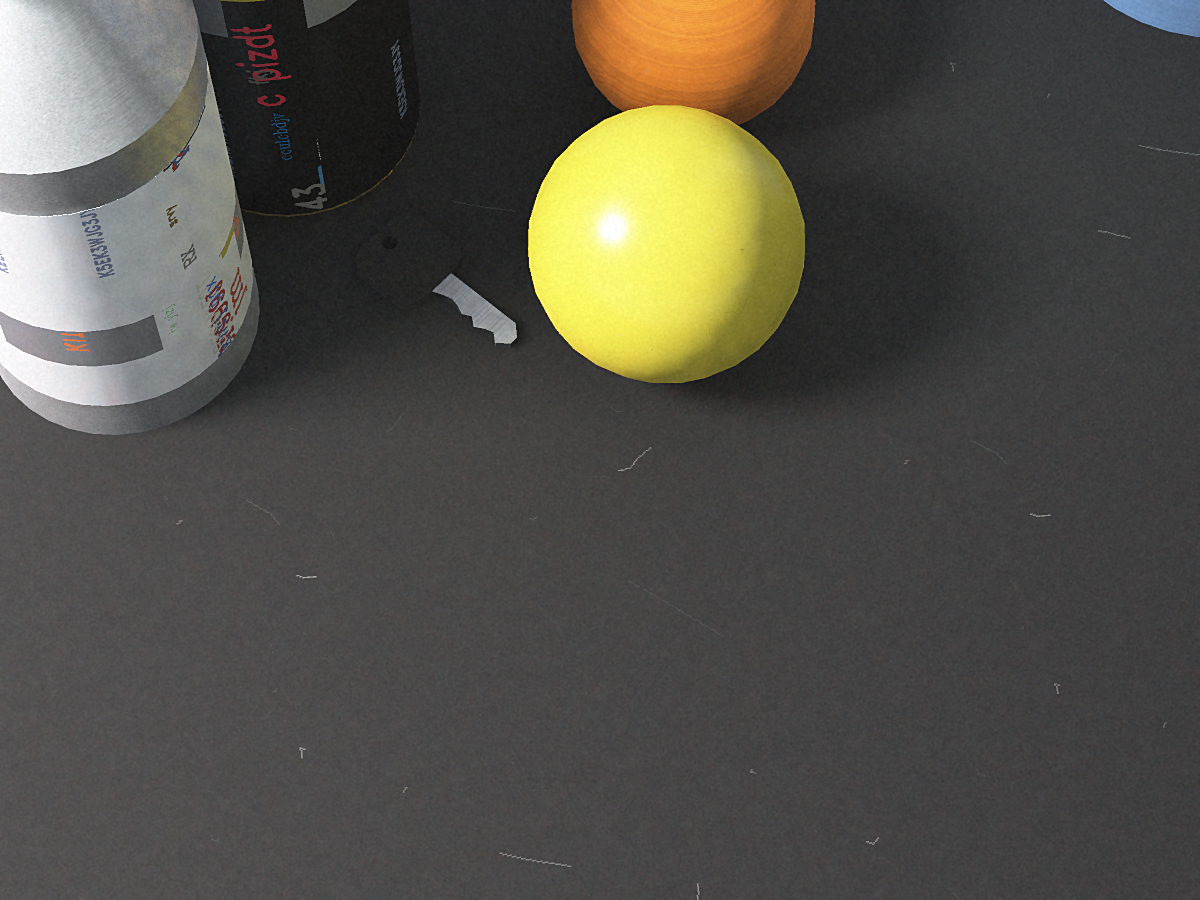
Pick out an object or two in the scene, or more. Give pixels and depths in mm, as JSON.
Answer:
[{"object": "ball", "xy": [666, 244], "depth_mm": 708}]

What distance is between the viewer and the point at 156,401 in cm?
74.7

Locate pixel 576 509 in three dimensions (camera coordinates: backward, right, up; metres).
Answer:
(-0.746, -0.006, -0.014)

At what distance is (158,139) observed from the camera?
0.66 meters

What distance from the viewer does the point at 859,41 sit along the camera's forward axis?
80.8 cm

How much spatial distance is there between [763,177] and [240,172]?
135 millimetres

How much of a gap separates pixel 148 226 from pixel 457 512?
0.11 m

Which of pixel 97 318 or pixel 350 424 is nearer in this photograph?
pixel 97 318

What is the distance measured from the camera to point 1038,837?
2.311 feet

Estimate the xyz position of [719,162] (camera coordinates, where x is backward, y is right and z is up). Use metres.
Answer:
(-0.715, 0.028, 0.067)

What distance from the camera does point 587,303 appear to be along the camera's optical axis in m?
0.72

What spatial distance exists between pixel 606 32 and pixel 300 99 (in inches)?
3.11

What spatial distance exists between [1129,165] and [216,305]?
237 millimetres

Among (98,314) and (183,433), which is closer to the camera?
(98,314)

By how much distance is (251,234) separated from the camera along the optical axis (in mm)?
784

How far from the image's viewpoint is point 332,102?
2.438 ft

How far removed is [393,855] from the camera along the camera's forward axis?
0.70 metres

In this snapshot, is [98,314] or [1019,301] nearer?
[98,314]
